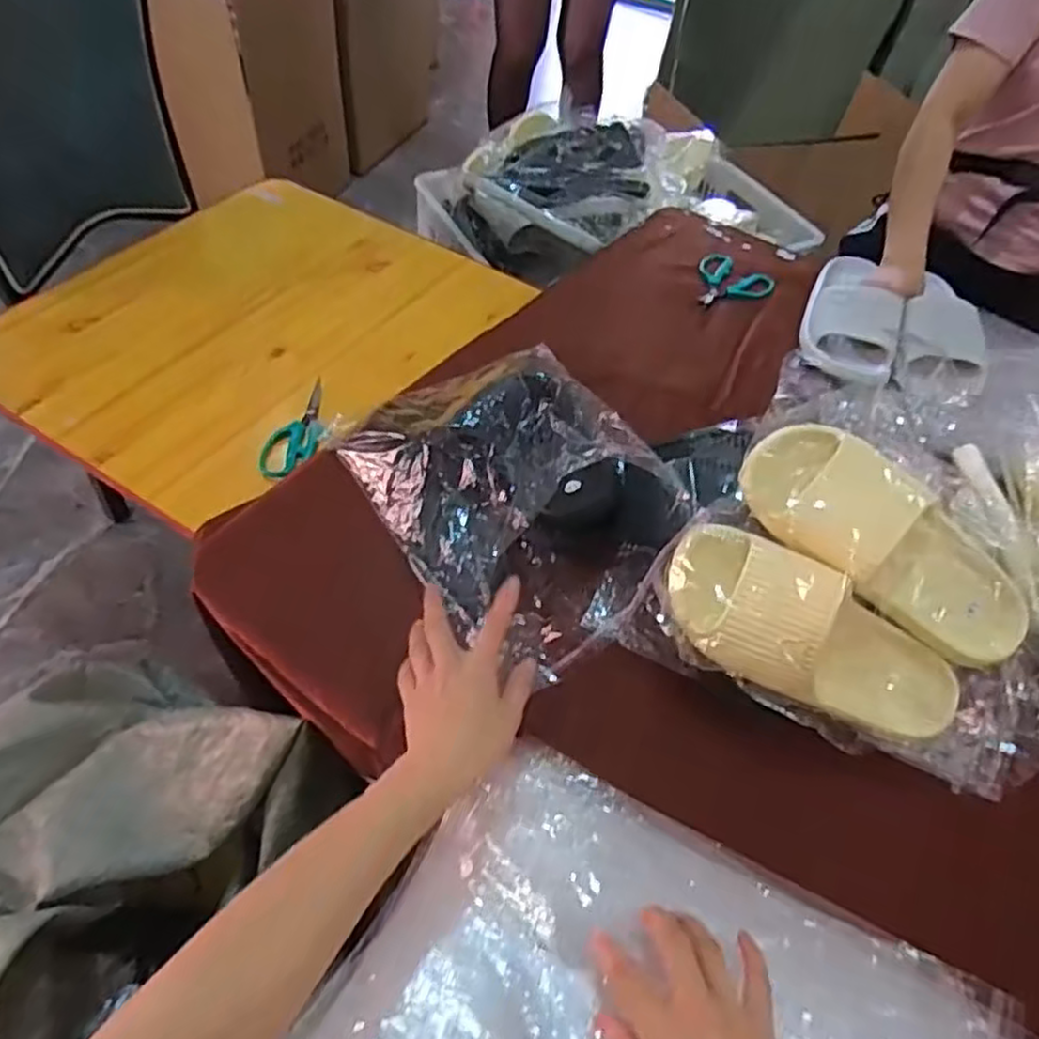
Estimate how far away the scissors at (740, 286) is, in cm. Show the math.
Opposite edges: (700, 280), (775, 280)
Actual size across the view ≈ 10.7 cm
Apparent size = 775 − 700 = 75 px
Focal length ≈ 720 px
Distance = focal length × actual size ÷ apparent size = 720 × 10.7 ÷ 75 = 102.7 cm
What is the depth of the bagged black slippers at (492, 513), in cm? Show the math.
Opposite edges: (419, 389), (614, 640)
Actual size across the view ≈ 29.8 cm
Apparent size = √((614 − 419)² + (640 − 389)²) = 318 px
Distance = focal length × actual size ÷ apparent size = 720 × 29.8 ÷ 318 = 67.5 cm
